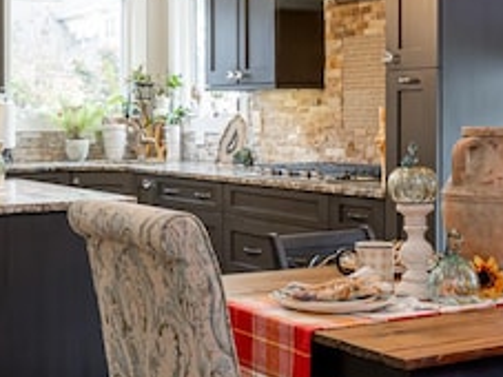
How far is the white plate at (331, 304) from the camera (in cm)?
216.2
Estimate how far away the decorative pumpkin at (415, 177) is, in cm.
241.0
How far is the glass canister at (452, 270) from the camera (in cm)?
229.7
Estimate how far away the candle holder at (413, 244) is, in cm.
242.6
